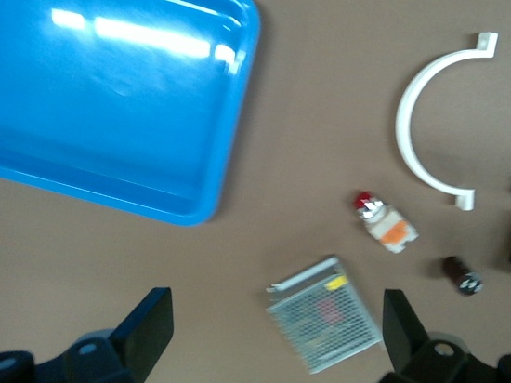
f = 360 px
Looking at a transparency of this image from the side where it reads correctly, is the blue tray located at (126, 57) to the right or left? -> left
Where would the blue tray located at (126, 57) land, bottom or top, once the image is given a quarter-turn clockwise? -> top
